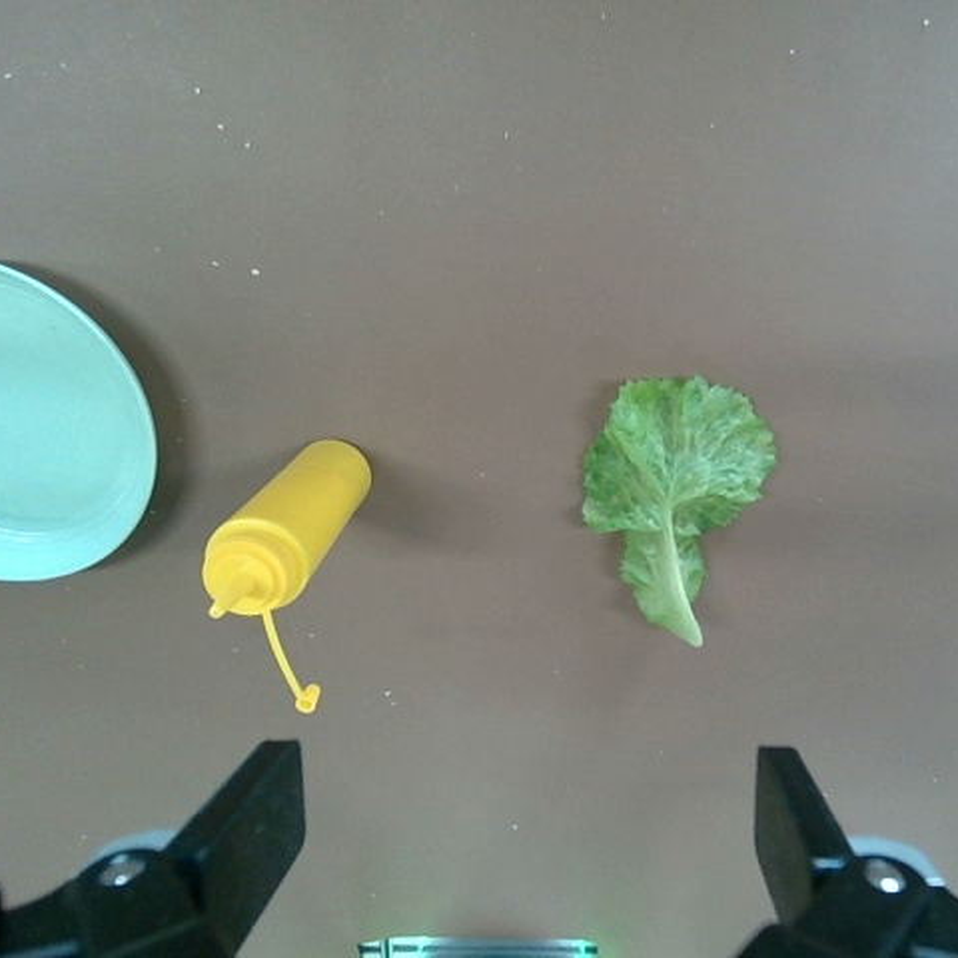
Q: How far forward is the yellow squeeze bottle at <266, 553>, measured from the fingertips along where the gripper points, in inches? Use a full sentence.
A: Counting only the direction the gripper points, the yellow squeeze bottle at <266, 553> is ahead of the jaw tips by 7 inches.
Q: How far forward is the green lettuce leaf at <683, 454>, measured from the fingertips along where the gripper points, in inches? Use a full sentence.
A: Counting only the direction the gripper points, the green lettuce leaf at <683, 454> is ahead of the jaw tips by 12 inches.
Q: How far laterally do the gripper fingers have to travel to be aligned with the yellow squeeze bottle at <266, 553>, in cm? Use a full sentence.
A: The left/right gap between the gripper fingers and the yellow squeeze bottle at <266, 553> measures 13 centimetres left.
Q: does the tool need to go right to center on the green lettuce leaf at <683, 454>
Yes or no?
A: yes
